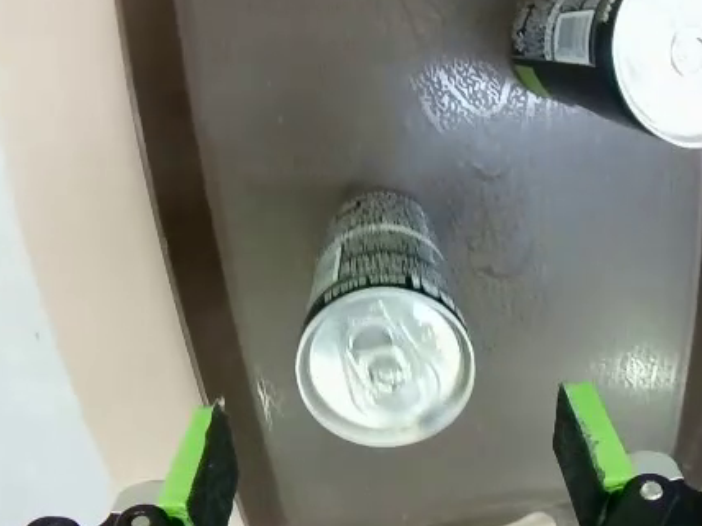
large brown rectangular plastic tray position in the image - <273, 74>
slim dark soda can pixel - <386, 353>
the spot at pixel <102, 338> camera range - 30 cm
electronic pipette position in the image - not in view
